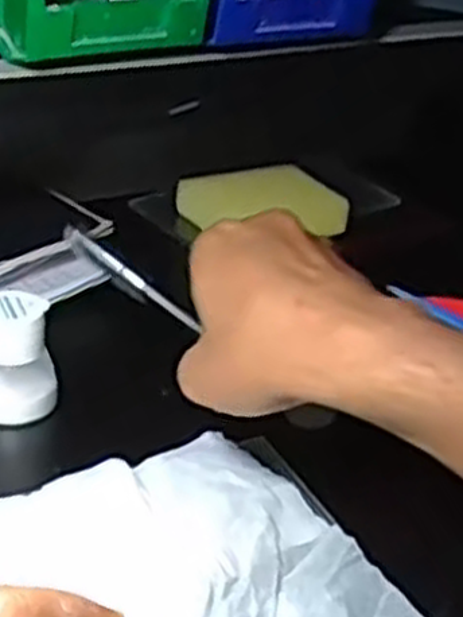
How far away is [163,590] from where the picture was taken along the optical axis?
0.42 meters

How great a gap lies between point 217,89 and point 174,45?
0.34 m

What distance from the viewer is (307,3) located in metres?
0.56

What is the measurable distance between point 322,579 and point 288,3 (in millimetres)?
306

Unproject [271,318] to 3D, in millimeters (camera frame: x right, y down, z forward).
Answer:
(15, 4, 393)

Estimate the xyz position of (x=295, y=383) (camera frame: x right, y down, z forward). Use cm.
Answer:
(2.4, 2.9, 38.5)

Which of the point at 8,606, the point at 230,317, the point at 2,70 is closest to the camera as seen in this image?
the point at 8,606

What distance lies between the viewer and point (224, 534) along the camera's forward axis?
0.45 meters

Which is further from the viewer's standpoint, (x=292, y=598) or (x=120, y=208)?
(x=120, y=208)

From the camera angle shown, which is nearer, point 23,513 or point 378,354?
point 378,354

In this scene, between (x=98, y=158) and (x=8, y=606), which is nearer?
(x=8, y=606)

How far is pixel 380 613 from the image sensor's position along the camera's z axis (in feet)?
1.41

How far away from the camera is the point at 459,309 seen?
1.912ft

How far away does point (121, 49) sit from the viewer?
0.51 metres

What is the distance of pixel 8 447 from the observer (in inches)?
22.09

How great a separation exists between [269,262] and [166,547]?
0.14 metres

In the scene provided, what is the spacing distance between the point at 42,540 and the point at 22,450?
123mm

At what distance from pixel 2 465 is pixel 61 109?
1.198 ft

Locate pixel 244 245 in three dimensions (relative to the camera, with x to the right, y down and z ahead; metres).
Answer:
(0.005, -0.026, 0.429)

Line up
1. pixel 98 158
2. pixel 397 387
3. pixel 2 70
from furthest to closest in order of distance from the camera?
pixel 98 158 → pixel 2 70 → pixel 397 387

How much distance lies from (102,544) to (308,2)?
1.016 feet

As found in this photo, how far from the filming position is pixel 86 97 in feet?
2.71

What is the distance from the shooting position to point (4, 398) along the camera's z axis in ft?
1.80
